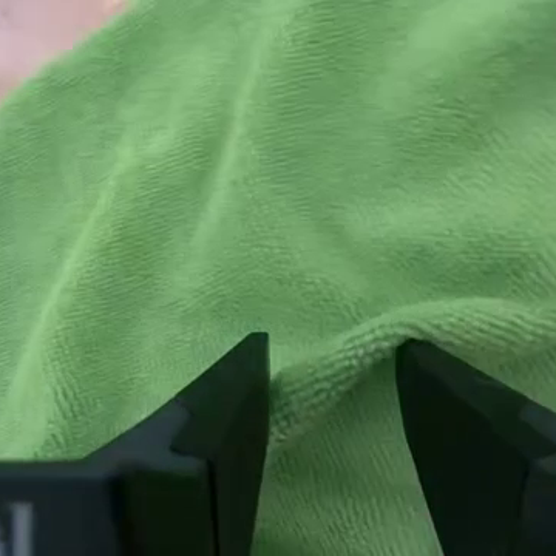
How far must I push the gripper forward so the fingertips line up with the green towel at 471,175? 2.6 centimetres
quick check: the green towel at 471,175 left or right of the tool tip right
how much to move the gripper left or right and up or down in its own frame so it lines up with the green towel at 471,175 3.2 centimetres to the right and 3.7 centimetres up
